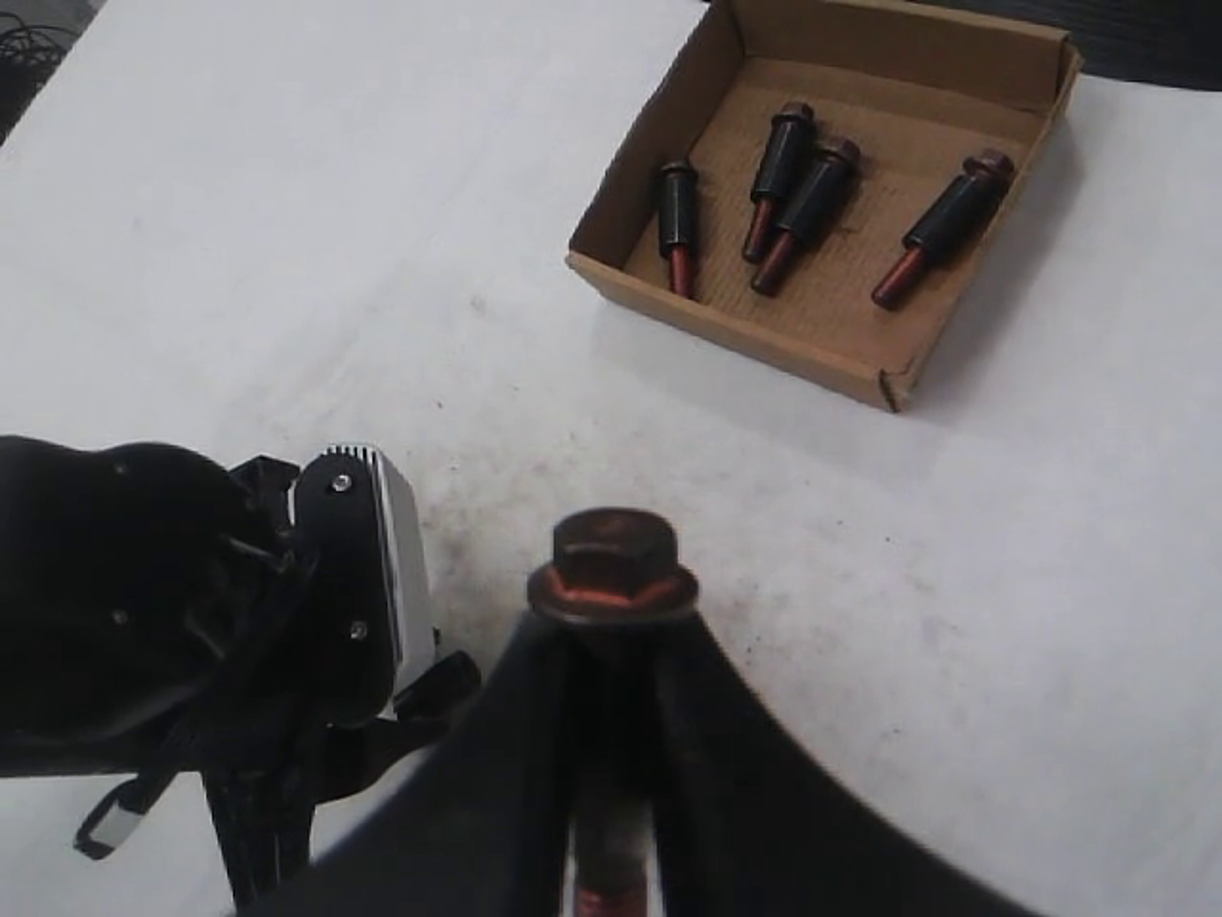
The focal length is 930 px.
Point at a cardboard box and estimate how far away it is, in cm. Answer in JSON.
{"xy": [927, 85], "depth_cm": 41.0}
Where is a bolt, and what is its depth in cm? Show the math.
Location: (969, 201)
Edges: (883, 307), (1005, 155)
Size in pixels = √((1005 - 883)² + (307 - 155)²) = 195 px
Real size ≈ 7.4 cm
Distance from the camera = focal length × real size / size in pixels = 930 × 7.4 / 195 = 35.3 cm
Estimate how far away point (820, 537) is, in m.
0.36
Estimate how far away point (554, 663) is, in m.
0.10
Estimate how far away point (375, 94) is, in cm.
55.9
